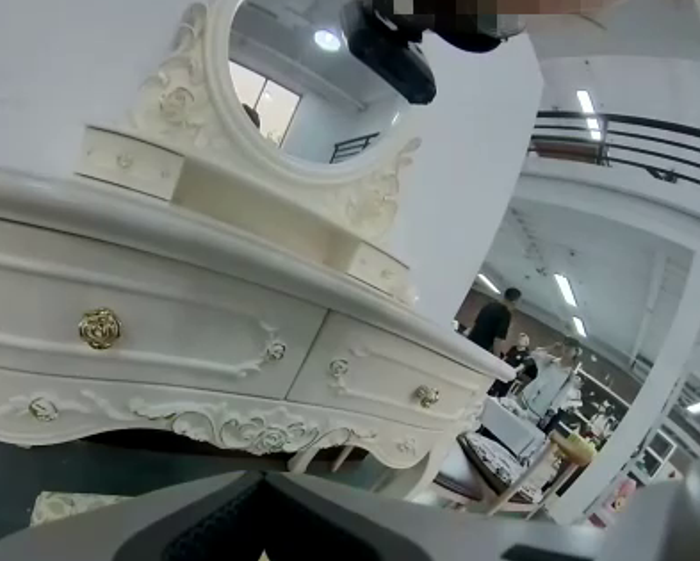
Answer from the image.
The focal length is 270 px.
[request] I'd like the distance from the camera to point (155, 292).
[A] 148.4 cm [B] 71.5 cm [C] 34.4 cm [D] 16.6 cm
[reply] D
[request] I'd like the distance from the camera to point (57, 139).
[A] 32.3 cm [B] 16.7 cm [C] 62.7 cm [D] 8.6 cm
[reply] A
[request] I'd like the distance from the camera to point (399, 175).
[A] 74.7 cm [B] 37.9 cm
[reply] A
[request] I'd like the distance from the camera to point (138, 260).
[A] 15.1 cm [B] 27.0 cm [C] 8.5 cm
[reply] A
[request] I'd like the distance from the camera to point (193, 319).
[A] 34.1 cm [B] 19.3 cm
[reply] B
[request] I'd like the distance from the camera to point (98, 239).
[A] 7.2 cm [B] 4.0 cm [C] 2.2 cm [D] 12.9 cm
[reply] D
[request] Tell me the distance from the viewpoint to point (187, 421).
[A] 20.9 cm [B] 9.6 cm
[reply] A
